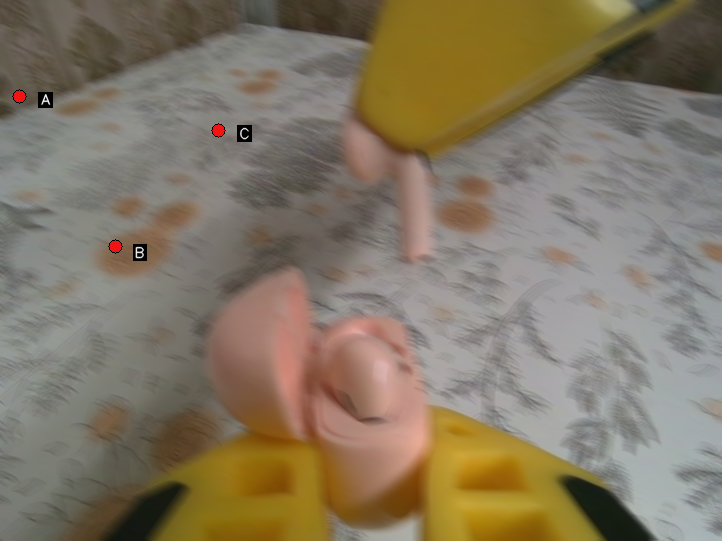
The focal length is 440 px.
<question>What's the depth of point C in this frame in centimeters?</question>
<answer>40.6 cm</answer>
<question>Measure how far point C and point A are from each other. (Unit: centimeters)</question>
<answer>22.5 cm</answer>
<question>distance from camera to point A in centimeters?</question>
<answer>44.5 cm</answer>
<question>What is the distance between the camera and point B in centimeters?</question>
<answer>28.2 cm</answer>
